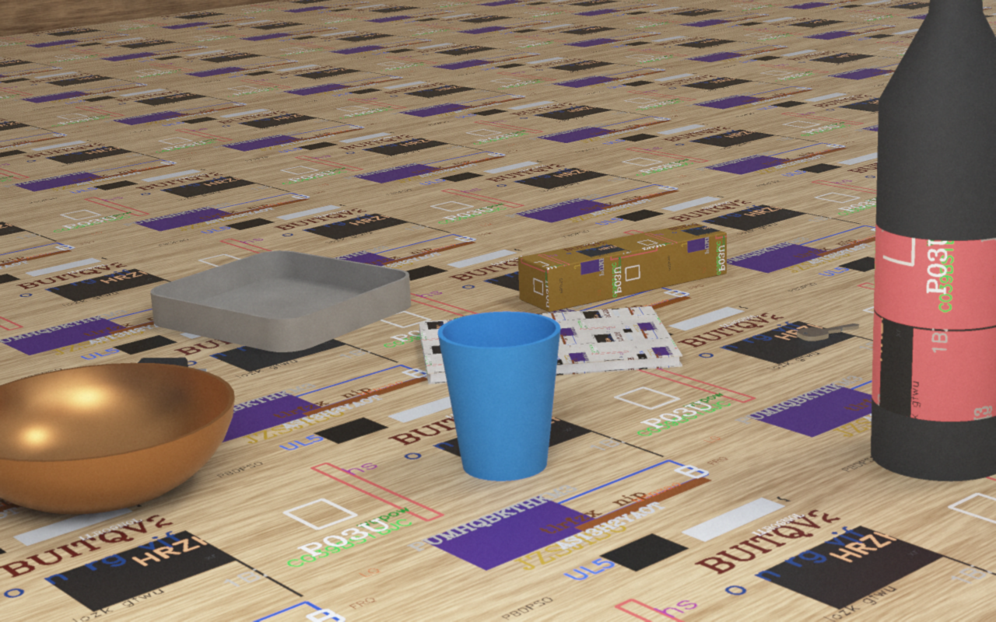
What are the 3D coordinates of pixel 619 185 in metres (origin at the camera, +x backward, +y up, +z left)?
(-1.907, 0.139, -0.134)

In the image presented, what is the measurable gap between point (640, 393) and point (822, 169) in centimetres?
76.8

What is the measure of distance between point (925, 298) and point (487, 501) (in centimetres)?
29.6

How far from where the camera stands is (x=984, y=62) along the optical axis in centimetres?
101.8

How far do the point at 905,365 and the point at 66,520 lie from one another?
0.53m

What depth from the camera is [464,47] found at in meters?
2.97

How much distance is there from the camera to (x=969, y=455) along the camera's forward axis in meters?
1.07

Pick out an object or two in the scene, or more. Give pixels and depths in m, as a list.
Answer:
- box (622, 266): 1.486 m
- bowl (107, 427): 1.182 m

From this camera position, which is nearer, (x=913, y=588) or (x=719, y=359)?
(x=913, y=588)

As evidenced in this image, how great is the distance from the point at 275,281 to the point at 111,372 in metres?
0.40

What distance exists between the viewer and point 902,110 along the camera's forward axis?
3.374 feet

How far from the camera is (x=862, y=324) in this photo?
139.1 centimetres

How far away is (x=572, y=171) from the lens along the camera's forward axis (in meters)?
1.99

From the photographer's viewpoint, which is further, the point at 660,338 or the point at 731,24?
the point at 731,24

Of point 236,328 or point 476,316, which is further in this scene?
point 236,328

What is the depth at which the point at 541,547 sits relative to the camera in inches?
39.72

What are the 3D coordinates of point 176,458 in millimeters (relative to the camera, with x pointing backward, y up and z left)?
(-1051, -90, 196)

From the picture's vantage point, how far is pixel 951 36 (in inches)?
40.16
